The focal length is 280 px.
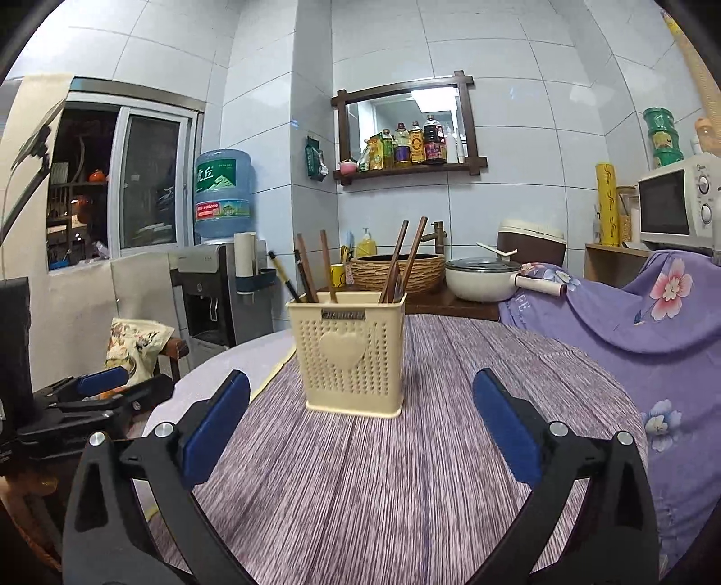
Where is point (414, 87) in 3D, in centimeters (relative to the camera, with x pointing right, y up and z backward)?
(27.1, 101.8, -110.0)

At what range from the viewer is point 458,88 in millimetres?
1029

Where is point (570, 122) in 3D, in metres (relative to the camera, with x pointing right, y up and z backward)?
(1.024, 0.820, -0.863)

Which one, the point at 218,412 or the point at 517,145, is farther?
the point at 517,145

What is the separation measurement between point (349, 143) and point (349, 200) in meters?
0.326

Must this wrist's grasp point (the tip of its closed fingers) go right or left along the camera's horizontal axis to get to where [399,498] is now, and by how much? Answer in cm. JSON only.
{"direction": "right", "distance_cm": 3.4}

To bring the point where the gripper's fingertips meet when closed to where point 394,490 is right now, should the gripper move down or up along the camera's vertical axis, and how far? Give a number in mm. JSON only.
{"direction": "down", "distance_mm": 151}

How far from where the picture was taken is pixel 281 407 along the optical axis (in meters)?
0.360

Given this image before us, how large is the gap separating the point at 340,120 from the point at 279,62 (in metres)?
0.484

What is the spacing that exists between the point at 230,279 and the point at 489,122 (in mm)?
1354

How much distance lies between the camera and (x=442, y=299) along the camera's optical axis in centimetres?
94.4

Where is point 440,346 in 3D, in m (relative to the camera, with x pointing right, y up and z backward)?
(0.165, -0.115, -0.547)

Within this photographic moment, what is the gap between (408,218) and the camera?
4.286ft

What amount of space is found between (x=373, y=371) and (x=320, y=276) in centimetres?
101.4

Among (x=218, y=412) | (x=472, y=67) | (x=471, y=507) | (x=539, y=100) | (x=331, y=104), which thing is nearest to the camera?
(x=218, y=412)

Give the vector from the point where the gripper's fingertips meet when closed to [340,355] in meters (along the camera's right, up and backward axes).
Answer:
(-0.025, -0.042, -0.196)

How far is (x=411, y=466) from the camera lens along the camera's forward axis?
240mm

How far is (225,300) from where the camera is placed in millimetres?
985

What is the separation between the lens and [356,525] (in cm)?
17.0

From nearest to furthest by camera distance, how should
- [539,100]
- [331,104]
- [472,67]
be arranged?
[539,100]
[472,67]
[331,104]

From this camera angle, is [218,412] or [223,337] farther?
[223,337]

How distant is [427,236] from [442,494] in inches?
42.51

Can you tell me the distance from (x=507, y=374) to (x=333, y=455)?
12.09 inches

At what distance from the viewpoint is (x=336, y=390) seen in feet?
1.127

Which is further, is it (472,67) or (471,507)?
(472,67)

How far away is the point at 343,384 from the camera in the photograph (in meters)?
0.339

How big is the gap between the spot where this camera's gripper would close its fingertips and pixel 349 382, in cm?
22.0
